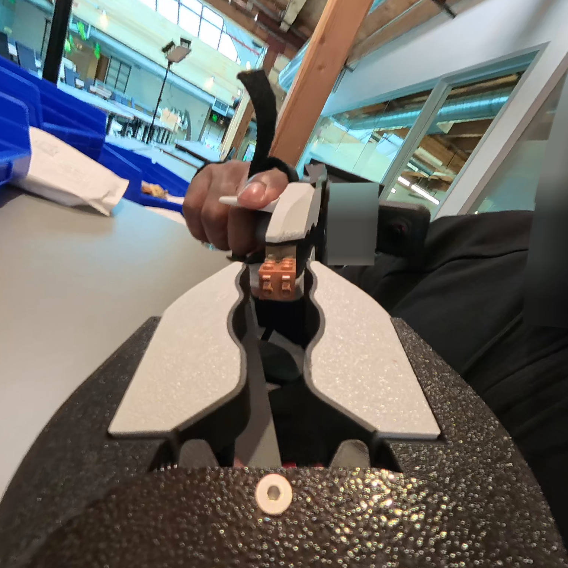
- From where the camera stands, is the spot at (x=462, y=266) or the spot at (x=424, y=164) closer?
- The spot at (x=462, y=266)
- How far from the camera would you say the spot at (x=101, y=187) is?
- Approximately 17.8 in
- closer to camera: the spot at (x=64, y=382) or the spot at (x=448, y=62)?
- The spot at (x=64, y=382)
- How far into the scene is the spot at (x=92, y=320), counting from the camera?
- Approximately 9.5 in
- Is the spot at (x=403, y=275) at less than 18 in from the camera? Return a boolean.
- True
